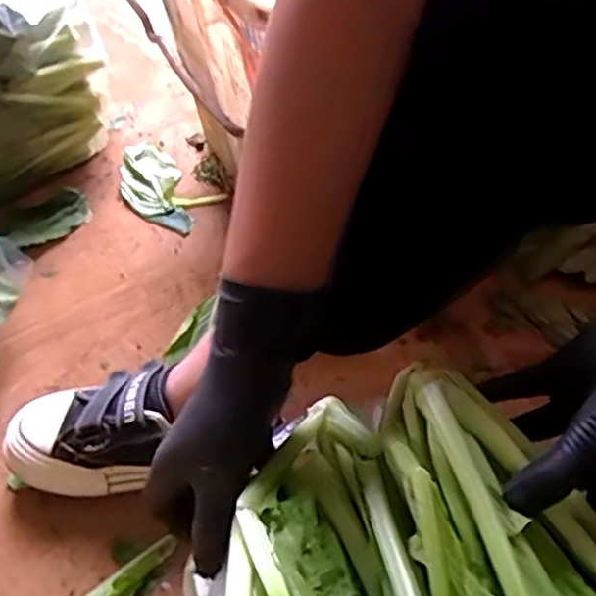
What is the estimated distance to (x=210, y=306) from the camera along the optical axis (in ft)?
2.29

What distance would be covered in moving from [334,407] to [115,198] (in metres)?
0.58

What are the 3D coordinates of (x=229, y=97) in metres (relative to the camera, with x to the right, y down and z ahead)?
(-0.069, -0.204, 0.633)

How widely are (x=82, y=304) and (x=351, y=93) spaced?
1.727ft

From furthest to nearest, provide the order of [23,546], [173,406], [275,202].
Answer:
[23,546], [173,406], [275,202]

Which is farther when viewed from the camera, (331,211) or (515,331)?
(515,331)

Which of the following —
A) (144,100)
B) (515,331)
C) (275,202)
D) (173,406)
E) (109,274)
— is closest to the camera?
(275,202)

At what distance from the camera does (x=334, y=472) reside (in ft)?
1.21

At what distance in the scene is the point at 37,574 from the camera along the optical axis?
549mm

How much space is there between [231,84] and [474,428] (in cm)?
43.1

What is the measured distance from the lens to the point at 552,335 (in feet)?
2.19

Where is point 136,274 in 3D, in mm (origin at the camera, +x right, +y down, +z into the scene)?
(-193, -29, 766)

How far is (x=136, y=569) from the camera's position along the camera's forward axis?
0.53 meters

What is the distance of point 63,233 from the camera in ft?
2.70

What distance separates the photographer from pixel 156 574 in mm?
532

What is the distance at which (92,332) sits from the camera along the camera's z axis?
0.71 m

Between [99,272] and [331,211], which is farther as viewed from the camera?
[99,272]

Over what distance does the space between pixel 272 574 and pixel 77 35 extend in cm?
76.2

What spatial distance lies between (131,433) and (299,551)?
243 mm

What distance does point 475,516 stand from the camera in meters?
0.29

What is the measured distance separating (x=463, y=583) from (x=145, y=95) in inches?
38.36

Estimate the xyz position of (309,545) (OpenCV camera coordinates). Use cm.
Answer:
(0.6, 12.1, 31.8)

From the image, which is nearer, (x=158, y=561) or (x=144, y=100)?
(x=158, y=561)
